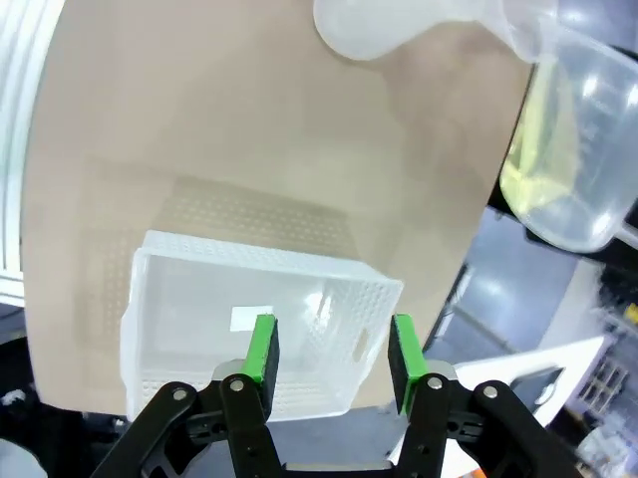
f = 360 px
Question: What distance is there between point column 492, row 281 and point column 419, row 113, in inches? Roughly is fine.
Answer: distance from point column 492, row 281 to point column 419, row 113 is roughly 83 in

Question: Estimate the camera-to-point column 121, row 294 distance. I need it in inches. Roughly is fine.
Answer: Measured from the camera, point column 121, row 294 is 14 in away.

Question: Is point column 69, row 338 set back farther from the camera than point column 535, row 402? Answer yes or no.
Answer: No.

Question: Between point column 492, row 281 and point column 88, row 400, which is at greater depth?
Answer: Given point column 492, row 281 and point column 88, row 400, the farther one from the lens is point column 492, row 281.

